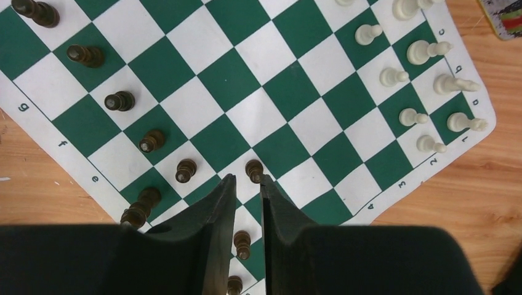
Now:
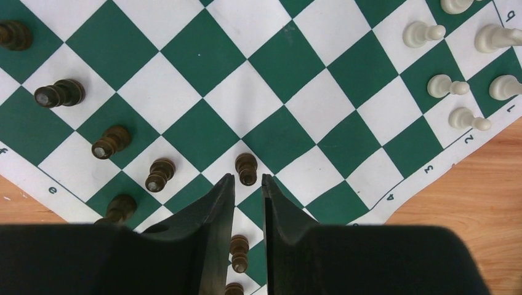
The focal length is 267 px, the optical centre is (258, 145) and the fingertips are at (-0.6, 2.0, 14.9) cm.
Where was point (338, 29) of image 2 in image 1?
[331, 69]
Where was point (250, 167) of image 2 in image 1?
[258, 169]
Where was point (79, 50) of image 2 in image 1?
[137, 70]
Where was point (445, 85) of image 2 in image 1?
[412, 116]
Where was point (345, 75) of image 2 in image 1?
[335, 104]
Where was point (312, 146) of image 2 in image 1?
[307, 158]
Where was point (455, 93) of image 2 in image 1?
[418, 122]
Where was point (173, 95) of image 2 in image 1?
[203, 109]
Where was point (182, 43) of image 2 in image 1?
[214, 71]
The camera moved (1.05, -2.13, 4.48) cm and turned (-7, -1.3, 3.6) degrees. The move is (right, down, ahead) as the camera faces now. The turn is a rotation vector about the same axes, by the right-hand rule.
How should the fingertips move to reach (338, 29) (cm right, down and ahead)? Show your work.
In image 1: (331, 69)
Lens distortion: small
Without the rotation = (331, 69) rotated by (7, 1.3, -3.6) degrees = (335, 27)
Disparity in x = 335 - 338 = -3 px, too small to triangulate
Depth ≈ 16.7 cm
Right of the camera = (x - centre x) × depth / focal length = (338 - 258) × 16.7 / 267 = 5.0 cm
Down from the camera = (y - centre y) × depth / focal length = (29 - 145) × 16.7 / 267 = -7.3 cm
Offset = (right, down, depth) - fingertips = (5.0, -7.3, 16.7) - (-0.6, 2.0, 14.9) = (5.6, -9.3, 1.8) cm
Would closing now pinch that exact spot? no
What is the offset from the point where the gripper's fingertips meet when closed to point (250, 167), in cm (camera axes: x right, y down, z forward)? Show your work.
In image 1: (258, 169)
Lens distortion: small
Without the rotation = (258, 169) rotated by (7, 1.3, -3.6) degrees = (265, 136)
Disparity in y = 136 - 167 = -31 px
Pixels from centre = 136 - 145 = -9 px
Depth = (focal length × move down - pixels from centre × move ahead) / disparity = (267 × (-2.13) - (-9) × 4.48) / (-31) = (-568.71 - (-40.32)) / (-31) = -528.39 / (-31) = 17.0 cm
Right of the camera = (x - centre x) × depth / focal length = (250 - 258) × 17.0 / 267 = -0.5 cm
Down from the camera = (y - centre y) × depth / focal length = (167 - 145) × 17.0 / 267 = 1.4 cm
Offset = (right, down, depth) - fingertips = (-0.5, 1.4, 17.0) - (-0.6, 2.0, 14.9) = (0.1, -0.6, 2.1) cm
Would closing now pinch that exact spot? no
